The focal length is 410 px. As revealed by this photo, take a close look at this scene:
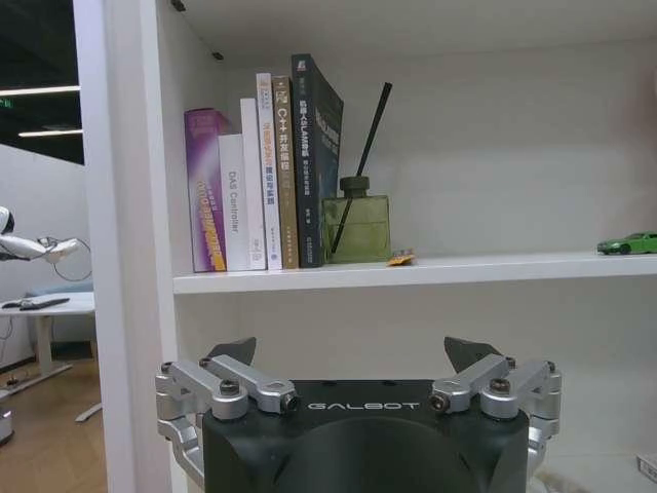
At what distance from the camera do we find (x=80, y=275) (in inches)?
146.10

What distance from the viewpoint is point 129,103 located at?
0.686 m

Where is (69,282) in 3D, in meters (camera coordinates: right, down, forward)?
(-2.421, 0.288, 3.689)

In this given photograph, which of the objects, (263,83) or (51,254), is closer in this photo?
(263,83)

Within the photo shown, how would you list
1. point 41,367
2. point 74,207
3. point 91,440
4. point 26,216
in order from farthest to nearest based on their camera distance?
1. point 74,207
2. point 26,216
3. point 41,367
4. point 91,440

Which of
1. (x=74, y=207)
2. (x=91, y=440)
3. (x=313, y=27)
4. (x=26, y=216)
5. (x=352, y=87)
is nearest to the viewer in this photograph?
(x=313, y=27)

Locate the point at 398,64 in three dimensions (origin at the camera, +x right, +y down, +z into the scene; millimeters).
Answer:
(109, -304, 652)

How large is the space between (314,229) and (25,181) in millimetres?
4374

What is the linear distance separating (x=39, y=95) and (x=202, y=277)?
557.1cm

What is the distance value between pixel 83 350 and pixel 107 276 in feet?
13.022

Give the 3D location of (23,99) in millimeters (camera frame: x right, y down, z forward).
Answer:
(-3508, -1734, 4540)

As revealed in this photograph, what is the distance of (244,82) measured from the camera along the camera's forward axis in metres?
0.660

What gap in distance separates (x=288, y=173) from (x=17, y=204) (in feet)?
13.904

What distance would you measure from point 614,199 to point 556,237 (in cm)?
10.7

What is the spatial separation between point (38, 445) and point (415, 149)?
276.0cm

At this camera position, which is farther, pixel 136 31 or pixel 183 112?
pixel 136 31

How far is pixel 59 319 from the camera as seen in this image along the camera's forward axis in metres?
3.893

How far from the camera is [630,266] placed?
1.366 ft

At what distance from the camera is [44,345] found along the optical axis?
3.340m

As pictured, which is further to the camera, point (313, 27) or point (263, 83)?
point (313, 27)

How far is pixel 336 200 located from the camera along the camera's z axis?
548mm

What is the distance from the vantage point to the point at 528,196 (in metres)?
0.651

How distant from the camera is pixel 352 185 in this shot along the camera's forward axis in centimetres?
54.5
